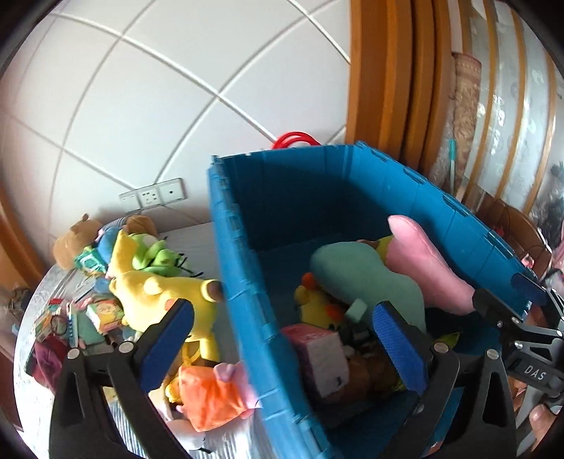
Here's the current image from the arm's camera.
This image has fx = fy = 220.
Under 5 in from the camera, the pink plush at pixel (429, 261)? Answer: No
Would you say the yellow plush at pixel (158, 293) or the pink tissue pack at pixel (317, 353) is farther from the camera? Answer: yellow plush
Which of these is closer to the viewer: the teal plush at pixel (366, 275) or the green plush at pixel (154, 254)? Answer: teal plush
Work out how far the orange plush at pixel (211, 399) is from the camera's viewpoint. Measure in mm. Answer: 269
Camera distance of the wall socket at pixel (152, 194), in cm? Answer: 65.7
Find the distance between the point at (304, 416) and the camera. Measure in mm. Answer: 101
